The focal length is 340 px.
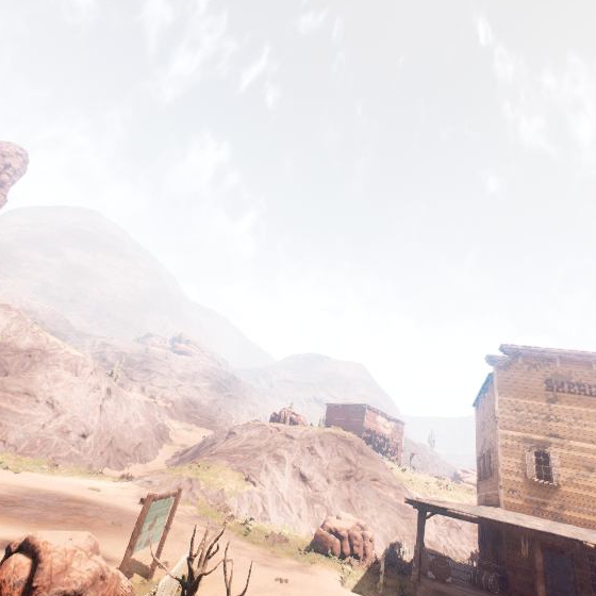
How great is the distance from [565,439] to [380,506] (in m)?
16.7

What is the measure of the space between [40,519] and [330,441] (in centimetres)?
2465

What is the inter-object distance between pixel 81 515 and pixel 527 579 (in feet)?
66.2

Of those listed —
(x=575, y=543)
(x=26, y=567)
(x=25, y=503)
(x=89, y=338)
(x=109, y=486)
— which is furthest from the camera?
(x=89, y=338)

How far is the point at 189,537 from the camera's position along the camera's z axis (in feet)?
54.3

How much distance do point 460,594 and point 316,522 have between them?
48.1 ft

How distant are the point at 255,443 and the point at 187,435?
2117 cm

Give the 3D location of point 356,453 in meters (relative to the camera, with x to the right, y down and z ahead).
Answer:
(5.58, 14.70, 32.61)

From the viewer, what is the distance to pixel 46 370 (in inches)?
1311

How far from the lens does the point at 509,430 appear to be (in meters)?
18.3

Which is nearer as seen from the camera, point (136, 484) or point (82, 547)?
point (82, 547)

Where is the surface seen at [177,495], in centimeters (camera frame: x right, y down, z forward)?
(-385, 632, 1136)

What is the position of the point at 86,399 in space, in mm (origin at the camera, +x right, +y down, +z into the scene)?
(-20340, 9776, 34215)

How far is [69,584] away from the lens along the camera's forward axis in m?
5.68

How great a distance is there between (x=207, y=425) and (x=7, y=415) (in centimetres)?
3533

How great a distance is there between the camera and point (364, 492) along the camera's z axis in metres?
29.4

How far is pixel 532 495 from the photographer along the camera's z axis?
54.8 ft

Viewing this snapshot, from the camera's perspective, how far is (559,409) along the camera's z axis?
1807 cm

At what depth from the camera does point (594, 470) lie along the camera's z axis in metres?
16.4

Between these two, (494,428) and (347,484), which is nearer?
(494,428)

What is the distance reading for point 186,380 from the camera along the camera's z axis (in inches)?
2660

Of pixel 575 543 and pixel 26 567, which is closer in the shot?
pixel 26 567

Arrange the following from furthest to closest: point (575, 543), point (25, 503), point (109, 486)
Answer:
point (109, 486)
point (25, 503)
point (575, 543)
